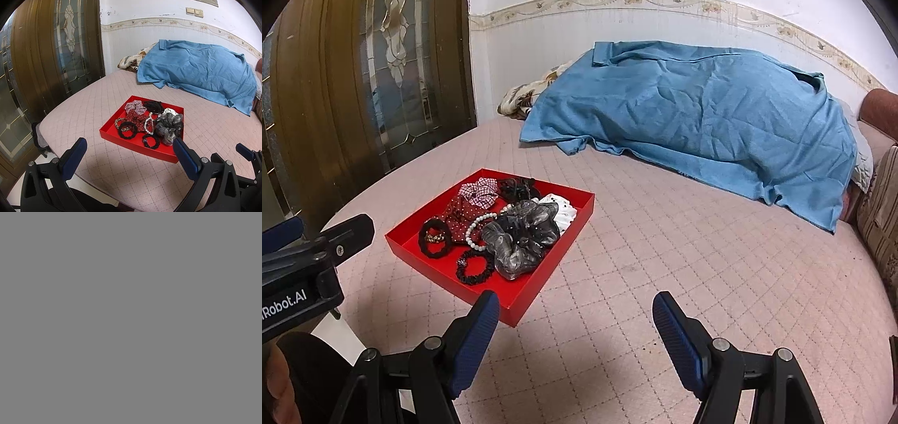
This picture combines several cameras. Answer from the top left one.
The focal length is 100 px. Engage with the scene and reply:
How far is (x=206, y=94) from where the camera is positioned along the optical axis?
1.719 feet

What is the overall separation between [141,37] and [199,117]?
3.069ft

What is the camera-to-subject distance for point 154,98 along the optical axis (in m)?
0.503

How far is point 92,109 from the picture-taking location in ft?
1.424

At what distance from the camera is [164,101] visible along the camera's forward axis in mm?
481

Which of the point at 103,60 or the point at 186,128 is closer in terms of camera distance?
the point at 186,128

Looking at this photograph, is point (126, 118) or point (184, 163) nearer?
point (184, 163)

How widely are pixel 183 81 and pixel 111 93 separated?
0.468 m

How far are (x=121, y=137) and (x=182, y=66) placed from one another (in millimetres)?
594

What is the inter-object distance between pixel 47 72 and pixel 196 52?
48.55 inches

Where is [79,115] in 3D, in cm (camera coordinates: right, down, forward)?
(-21.9, 4.1, 39.5)

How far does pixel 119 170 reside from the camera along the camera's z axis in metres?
0.214

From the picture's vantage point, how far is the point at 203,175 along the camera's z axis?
0.043 m

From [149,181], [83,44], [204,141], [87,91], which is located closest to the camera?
[149,181]

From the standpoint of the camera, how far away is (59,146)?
0.270m

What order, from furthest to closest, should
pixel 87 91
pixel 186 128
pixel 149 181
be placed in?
pixel 87 91 > pixel 186 128 > pixel 149 181

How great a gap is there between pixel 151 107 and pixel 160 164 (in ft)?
0.742

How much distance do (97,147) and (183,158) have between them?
254 mm

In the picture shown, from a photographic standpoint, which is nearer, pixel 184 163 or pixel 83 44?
pixel 184 163

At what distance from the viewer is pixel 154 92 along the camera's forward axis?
560 millimetres

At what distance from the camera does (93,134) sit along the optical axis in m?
0.312

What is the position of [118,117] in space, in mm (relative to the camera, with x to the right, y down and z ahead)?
(-47, 43, 371)

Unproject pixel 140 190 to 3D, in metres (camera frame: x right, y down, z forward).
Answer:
(0.023, 0.193, 0.172)
